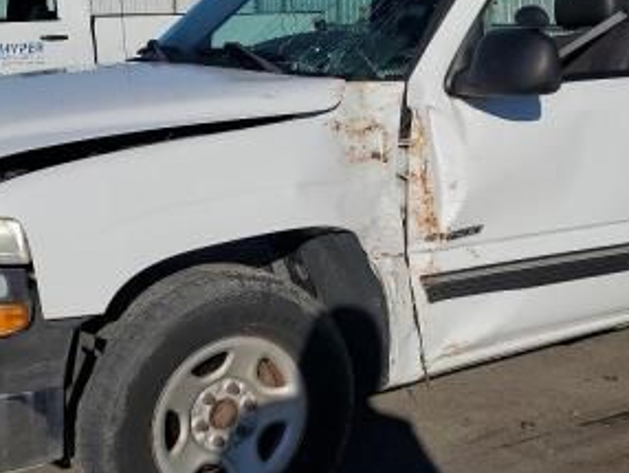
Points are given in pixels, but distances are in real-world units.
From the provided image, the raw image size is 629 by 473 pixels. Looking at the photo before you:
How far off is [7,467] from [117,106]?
1059 millimetres

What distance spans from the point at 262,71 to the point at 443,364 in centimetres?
116

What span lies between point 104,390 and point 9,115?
0.87 metres

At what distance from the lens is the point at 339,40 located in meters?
3.76

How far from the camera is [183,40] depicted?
437cm

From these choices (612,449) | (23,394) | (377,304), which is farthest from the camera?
(612,449)

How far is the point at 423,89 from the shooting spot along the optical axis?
342 cm

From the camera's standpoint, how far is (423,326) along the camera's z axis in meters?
3.56

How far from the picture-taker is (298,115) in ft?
10.9

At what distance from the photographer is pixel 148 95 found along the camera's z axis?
339 centimetres

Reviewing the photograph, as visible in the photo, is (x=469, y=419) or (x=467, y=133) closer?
(x=467, y=133)

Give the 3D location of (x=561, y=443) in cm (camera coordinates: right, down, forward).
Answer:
(95, 79, 419)

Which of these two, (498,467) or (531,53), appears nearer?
(531,53)

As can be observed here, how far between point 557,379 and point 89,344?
8.05ft

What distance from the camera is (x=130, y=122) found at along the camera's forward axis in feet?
10.3

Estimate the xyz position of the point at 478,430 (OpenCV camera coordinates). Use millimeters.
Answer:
(645, 760, 4328)

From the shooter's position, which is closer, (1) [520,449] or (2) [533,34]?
(2) [533,34]

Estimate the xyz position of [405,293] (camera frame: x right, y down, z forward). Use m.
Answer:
(0.29, 0.18, 3.50)

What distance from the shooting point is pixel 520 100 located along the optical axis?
3564mm

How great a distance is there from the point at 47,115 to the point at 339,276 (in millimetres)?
990

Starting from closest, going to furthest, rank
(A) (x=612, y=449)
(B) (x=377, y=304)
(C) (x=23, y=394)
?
1. (C) (x=23, y=394)
2. (B) (x=377, y=304)
3. (A) (x=612, y=449)

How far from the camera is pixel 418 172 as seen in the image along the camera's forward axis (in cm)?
345

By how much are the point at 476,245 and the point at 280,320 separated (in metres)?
0.75
